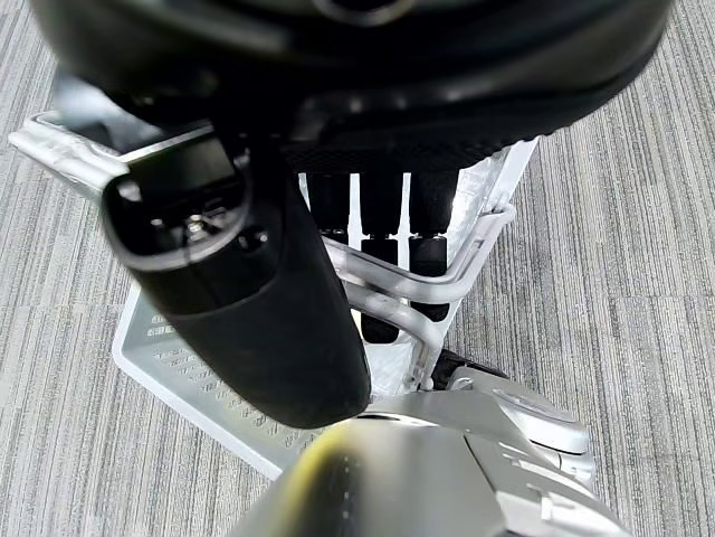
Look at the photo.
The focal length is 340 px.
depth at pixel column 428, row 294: 0.114 meters
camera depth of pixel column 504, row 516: 0.134 meters
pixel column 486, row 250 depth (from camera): 0.135 meters
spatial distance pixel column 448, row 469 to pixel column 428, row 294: 0.099 meters
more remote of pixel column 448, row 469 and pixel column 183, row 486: pixel column 183, row 486
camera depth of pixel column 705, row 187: 0.574 meters
